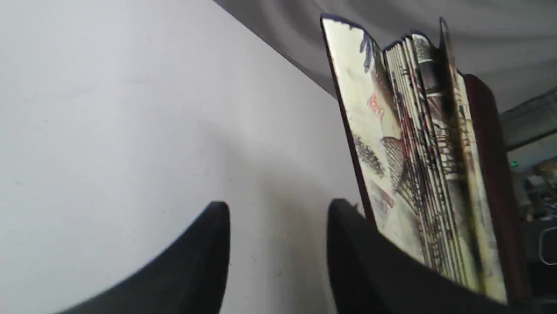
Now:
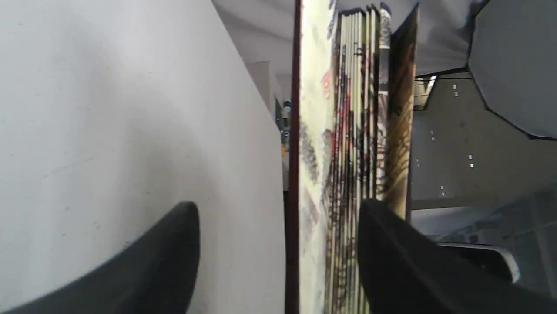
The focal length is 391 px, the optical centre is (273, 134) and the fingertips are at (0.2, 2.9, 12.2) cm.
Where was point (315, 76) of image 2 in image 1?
[359, 101]
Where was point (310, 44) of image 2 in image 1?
[348, 81]
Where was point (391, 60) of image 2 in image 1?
[437, 68]
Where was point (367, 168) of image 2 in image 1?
[433, 156]
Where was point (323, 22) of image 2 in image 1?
[357, 62]
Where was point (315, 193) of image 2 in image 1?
[384, 183]
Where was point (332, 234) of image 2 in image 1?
[420, 218]
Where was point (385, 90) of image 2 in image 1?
[432, 92]
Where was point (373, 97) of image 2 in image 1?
[423, 101]
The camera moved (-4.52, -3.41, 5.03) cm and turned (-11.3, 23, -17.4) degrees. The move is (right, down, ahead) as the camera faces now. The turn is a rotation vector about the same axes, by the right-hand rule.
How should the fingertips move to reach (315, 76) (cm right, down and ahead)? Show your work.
Same point in image 1: (359, 101)
Lens distortion: small
With the camera's turn undone = (359, 101) rotated by (11.3, -23, 17.4) degrees = (220, 26)
Parallax in x = 220 - 315 = -95 px
Pixels from centre = 220 - 273 = -53 px
Depth = (focal length × move right - pixels from centre × move ahead) / parallax = (391 × (-4.52) - (-53) × 5.03) / (-95) = (-1767.32 - (-266.59)) / (-95) = -1500.73 / (-95) = 15.8 cm
Right of the camera = (x - centre x) × depth / focal length = (315 - 273) × 15.8 / 391 = 1.7 cm
Down from the camera = (y - centre y) × depth / focal length = (76 - 134) × 15.8 / 391 = -2.3 cm
From the fingertips = (right, down, depth) - fingertips = (1.7, -2.3, 15.8) - (0.2, 2.9, 12.2) = (1.5, -5.2, 3.6) cm
Is that point where the fingertips would close? no
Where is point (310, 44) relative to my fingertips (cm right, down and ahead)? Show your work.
Same point in image 1: (348, 81)
Lens distortion: small
With the camera's turn undone = (348, 81) rotated by (11.3, -23, 17.4) degrees = (216, 2)
Parallax in x = 216 - 310 = -94 px
Pixels from centre = 216 - 273 = -57 px
Depth = (focal length × move right - pixels from centre × move ahead) / parallax = (391 × (-4.52) - (-57) × 5.03) / (-94) = (-1767.32 - (-286.71)) / (-94) = -1480.61 / (-94) = 15.8 cm
Right of the camera = (x - centre x) × depth / focal length = (310 - 273) × 15.8 / 391 = 1.5 cm
Down from the camera = (y - centre y) × depth / focal length = (44 - 134) × 15.8 / 391 = -3.6 cm
From the fingertips = (right, down, depth) - fingertips = (1.5, -3.6, 15.8) - (0.2, 2.9, 12.2) = (1.3, -6.5, 3.6) cm
Is that point where the fingertips would close? no
